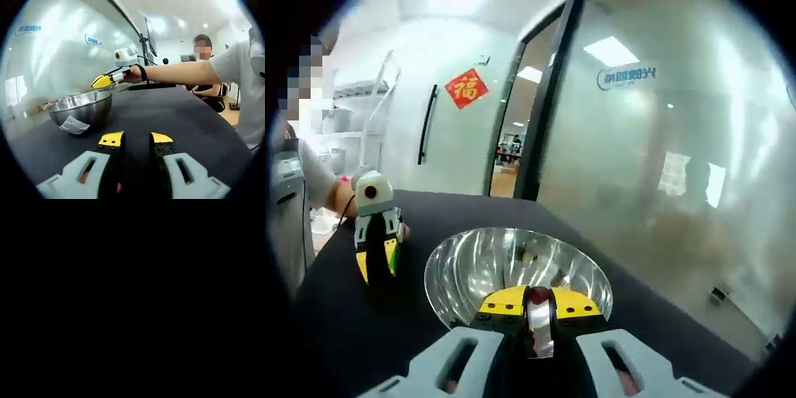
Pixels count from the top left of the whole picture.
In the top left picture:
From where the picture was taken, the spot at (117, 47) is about 44.2 inches away.
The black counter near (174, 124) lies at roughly 7.8 inches from the camera.
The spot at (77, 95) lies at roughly 10.5 inches from the camera.
